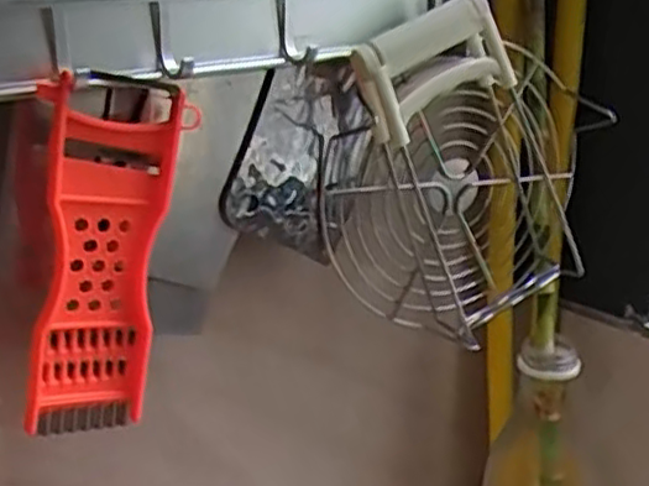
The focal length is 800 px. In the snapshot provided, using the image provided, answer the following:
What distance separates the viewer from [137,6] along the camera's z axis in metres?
0.35

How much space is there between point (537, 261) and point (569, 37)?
146mm

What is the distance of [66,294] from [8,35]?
11.5 centimetres

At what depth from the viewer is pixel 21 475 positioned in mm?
423

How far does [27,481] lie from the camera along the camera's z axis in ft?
1.40

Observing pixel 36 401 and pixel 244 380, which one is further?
pixel 244 380

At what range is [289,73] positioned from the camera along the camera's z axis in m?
0.41

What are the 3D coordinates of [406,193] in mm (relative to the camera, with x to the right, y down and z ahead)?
(47, -29, 467)

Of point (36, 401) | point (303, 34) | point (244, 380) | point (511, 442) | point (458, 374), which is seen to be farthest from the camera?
point (458, 374)

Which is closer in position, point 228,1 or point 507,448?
point 228,1

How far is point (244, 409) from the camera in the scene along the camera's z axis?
1.626ft

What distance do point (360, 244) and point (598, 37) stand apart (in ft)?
0.68

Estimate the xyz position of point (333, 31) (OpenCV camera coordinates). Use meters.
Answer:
(0.004, -0.112, 0.426)

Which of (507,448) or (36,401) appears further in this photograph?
(507,448)

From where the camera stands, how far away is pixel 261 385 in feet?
1.64

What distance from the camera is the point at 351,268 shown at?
1.584 ft

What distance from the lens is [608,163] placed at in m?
0.53

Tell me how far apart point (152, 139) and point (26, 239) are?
7.3cm

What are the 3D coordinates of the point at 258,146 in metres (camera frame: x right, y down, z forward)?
(-0.034, -0.050, 0.417)

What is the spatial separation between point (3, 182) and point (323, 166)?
0.17 meters

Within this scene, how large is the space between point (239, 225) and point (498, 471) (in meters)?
0.28

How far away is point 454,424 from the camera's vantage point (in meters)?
0.65

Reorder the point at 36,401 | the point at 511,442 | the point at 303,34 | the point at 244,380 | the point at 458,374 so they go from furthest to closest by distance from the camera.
the point at 458,374 > the point at 511,442 > the point at 244,380 > the point at 303,34 > the point at 36,401
